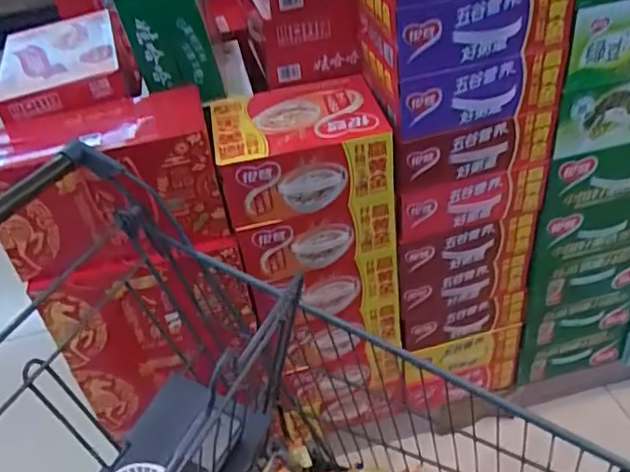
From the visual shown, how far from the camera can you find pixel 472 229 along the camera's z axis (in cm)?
108.5

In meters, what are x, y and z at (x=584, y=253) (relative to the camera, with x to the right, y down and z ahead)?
(0.547, 0.035, 1.193)

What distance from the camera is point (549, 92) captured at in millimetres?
965

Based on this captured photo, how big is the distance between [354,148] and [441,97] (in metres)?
0.159

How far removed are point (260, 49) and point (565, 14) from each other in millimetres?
514

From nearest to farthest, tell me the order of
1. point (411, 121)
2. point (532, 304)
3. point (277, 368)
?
point (277, 368) → point (411, 121) → point (532, 304)

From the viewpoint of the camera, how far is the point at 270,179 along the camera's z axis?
35.60 inches

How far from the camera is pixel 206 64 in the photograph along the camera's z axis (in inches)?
38.15

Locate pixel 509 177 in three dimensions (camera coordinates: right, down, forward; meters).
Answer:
(0.341, -0.103, 1.036)

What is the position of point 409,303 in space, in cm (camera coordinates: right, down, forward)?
(18.8, 13.5, 117.6)

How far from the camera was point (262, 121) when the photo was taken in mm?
965

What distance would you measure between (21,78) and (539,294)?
1.062 metres

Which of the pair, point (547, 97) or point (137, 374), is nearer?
point (547, 97)

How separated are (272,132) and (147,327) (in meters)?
0.406

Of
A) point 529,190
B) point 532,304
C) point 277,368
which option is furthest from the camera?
point 532,304

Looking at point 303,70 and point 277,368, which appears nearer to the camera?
point 277,368

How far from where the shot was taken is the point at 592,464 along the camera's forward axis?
26.32 inches

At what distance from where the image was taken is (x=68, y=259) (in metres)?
0.931

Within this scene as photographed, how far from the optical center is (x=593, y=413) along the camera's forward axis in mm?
1490

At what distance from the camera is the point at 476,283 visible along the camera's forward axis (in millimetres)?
1182

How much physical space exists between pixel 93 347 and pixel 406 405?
0.694 m

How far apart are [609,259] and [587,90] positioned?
1.359 ft

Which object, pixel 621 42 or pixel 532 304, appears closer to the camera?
pixel 621 42
